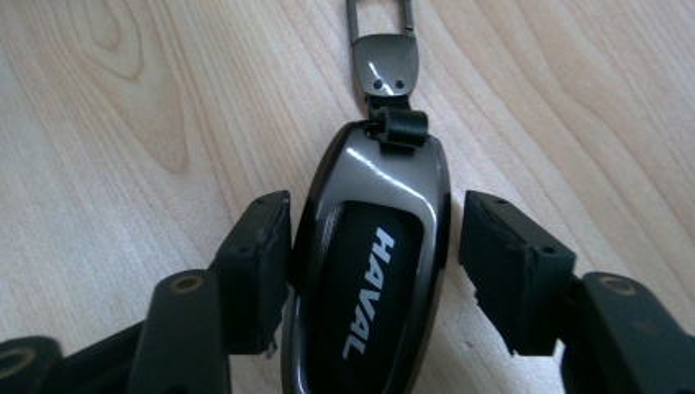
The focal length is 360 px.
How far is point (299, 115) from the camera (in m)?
0.117
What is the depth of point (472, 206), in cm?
8.6
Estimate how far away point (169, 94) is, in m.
0.119
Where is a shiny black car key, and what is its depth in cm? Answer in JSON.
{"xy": [372, 235], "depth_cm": 8.1}
